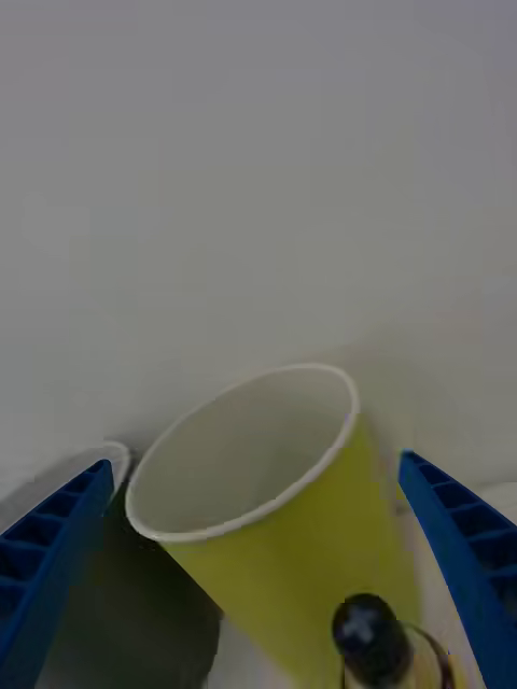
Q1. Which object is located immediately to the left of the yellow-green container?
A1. A dark container with a pale rim

Q2. How much is the distance from pixel 327,346 to the point at pixel 128,614, in cm? Reply in plain English.
A2. Looks like 29.5 cm.

Q3. Give me the range from the camera to the point at pixel 128,614. Measure in cm. Reply in plain English.
A3. I'd estimate 35.7 cm.

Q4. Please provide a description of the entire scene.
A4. A tilted yellow-green container with a white rim and pale interior stands before a plain, light grey surface, with a dark, pale-rimmed container beside it. Blue gripper fingers enter from the left and right edges. A shiny black rounded object appears in the foreground near the bottom.

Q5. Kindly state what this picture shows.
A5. The picture shows a close view, between two blue gripper fingers, of a yellow-green cup-like container beside a dark one, with a glossy black rounded object in front.

Q6. Which has the lower depth value, pixel 390,193 or the light green bin at pixel 311,559? Reply in plain English.
A6. I'd say the light green bin at pixel 311,559.

Q7. Camera-to-pixel 122,622 range, in cm? Reply in plain English.
A7. Pixel 122,622 sits about 35.2 cm away.

